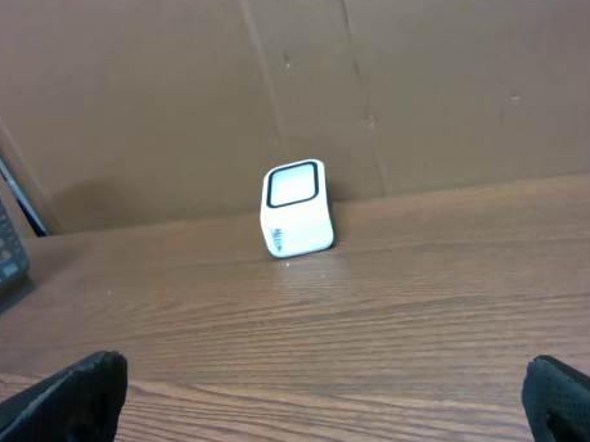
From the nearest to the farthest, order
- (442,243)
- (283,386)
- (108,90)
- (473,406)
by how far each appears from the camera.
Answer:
(473,406)
(283,386)
(442,243)
(108,90)

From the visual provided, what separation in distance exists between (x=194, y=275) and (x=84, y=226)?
1.639ft

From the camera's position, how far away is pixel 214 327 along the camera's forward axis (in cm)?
46.2

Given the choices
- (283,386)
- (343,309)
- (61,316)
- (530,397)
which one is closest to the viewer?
(530,397)

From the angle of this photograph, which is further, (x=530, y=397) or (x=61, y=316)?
(x=61, y=316)

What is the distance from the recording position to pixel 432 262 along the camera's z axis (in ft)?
1.47

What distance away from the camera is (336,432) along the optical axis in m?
0.30

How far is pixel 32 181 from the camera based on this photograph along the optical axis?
947 mm

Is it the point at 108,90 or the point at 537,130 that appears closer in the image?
the point at 537,130

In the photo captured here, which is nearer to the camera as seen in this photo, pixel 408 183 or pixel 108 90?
pixel 408 183

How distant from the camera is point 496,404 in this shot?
274 mm

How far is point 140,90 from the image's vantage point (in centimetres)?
72.8

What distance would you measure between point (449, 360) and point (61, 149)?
2.769ft

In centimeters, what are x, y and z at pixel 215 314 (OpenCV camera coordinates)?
(-9.0, 10.7, 48.6)

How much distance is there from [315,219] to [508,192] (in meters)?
0.26

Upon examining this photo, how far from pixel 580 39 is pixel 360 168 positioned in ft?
1.06

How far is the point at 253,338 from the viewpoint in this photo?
1.384ft

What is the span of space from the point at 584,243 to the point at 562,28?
258mm

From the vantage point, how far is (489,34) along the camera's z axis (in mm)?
494

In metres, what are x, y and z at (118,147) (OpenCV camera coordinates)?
(-0.328, -0.139, 0.807)

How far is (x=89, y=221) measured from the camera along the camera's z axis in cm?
94.4

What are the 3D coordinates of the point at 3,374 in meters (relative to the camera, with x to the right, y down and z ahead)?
(-0.334, 0.177, 0.502)

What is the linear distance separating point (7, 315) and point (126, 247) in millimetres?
199
